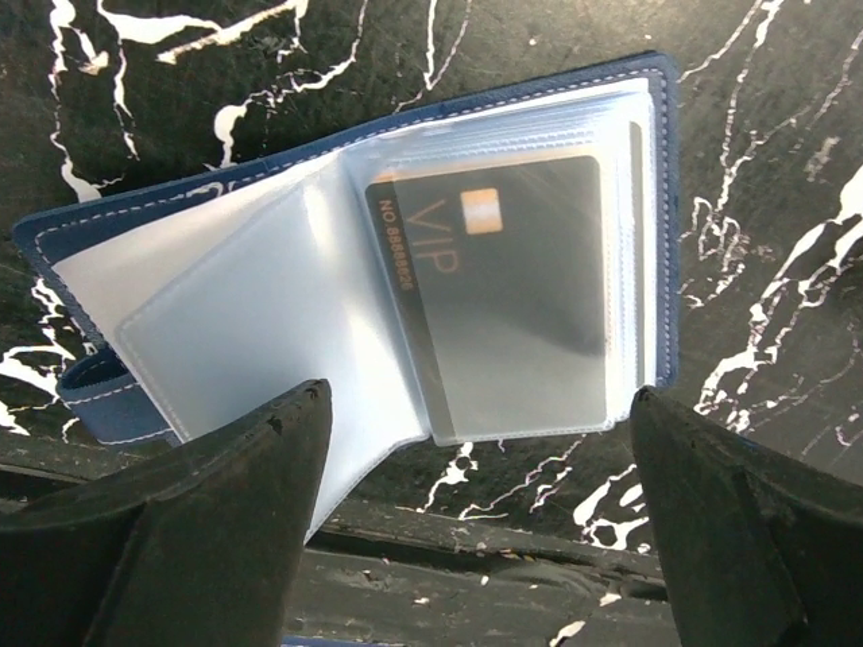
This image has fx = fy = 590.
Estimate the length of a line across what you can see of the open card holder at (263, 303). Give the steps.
Physical size ≈ 16.5 cm
Edge pixels: (68, 405), (678, 236)
Size in the image = sqrt((678 - 68)^2 + (405 - 236)^2) = 633 px
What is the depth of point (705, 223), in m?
0.173
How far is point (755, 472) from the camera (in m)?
0.088
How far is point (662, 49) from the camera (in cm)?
14.2
